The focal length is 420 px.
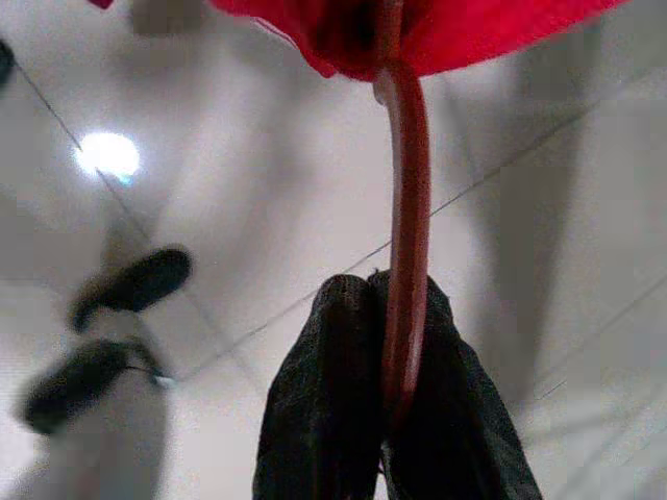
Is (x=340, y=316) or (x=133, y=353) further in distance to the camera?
(x=133, y=353)

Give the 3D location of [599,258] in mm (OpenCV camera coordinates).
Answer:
(591, 28, 919)

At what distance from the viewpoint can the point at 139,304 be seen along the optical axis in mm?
600

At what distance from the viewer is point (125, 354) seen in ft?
1.105

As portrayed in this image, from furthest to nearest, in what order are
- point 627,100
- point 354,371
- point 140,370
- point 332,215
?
point 627,100, point 332,215, point 140,370, point 354,371

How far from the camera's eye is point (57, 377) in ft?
0.974

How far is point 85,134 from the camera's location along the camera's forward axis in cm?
53.8

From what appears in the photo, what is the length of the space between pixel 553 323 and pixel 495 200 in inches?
12.83

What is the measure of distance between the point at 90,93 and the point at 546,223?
832mm

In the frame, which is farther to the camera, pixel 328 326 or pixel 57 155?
pixel 57 155

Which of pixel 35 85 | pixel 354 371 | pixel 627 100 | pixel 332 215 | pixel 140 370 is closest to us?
pixel 354 371

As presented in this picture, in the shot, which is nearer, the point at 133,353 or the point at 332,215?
the point at 133,353

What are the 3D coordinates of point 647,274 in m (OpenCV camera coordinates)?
(0.741, 0.067, 0.976)

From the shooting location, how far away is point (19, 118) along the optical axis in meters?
0.510

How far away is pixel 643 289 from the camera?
981 mm

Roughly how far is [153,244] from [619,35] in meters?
0.959

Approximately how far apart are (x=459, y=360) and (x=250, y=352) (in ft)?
2.145

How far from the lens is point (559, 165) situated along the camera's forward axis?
2.774 feet

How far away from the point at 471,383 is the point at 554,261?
3.079 ft

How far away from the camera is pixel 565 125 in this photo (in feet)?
2.739

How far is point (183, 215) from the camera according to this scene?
59.3 cm

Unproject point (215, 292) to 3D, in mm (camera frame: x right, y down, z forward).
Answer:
(-177, 70, 633)

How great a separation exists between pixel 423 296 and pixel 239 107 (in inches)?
22.67
